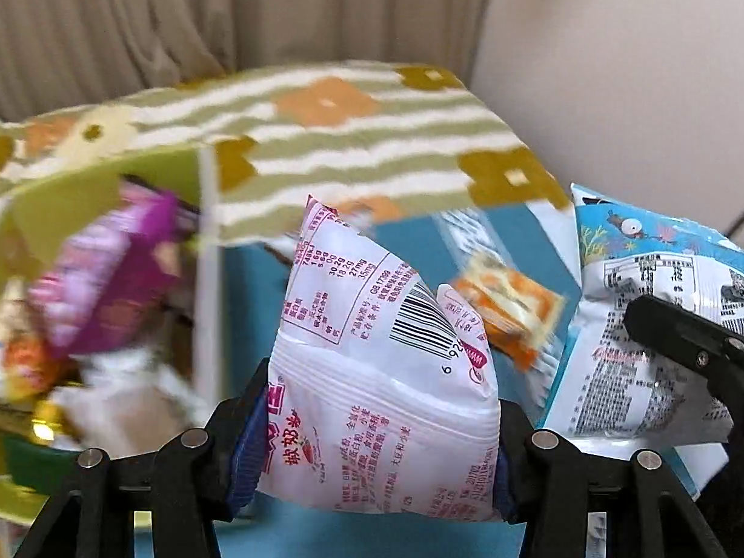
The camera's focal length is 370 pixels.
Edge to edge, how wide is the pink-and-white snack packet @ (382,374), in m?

0.060

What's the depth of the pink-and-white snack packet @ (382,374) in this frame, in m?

0.093

